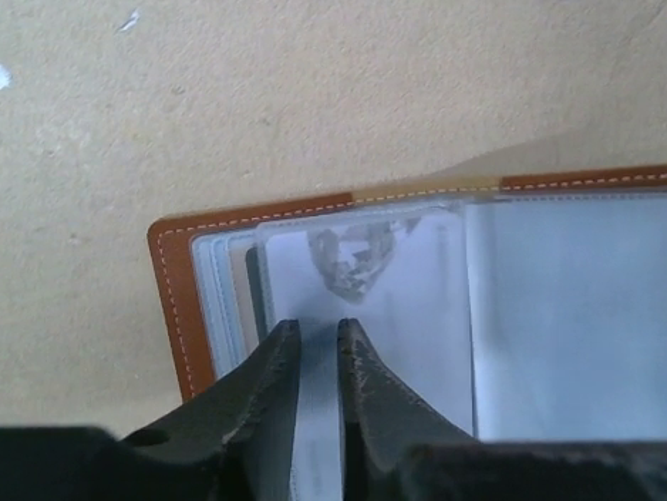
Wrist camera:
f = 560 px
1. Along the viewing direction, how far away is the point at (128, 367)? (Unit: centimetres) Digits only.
16.8
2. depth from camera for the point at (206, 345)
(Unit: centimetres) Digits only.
16.5
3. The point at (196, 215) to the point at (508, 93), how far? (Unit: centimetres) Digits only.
9.5
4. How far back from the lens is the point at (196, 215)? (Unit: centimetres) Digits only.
15.7
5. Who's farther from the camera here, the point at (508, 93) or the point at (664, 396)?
point at (664, 396)
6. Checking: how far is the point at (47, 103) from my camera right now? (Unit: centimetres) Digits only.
14.6
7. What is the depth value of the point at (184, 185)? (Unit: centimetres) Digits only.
15.5
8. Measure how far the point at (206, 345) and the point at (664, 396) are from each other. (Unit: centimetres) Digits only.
14.8
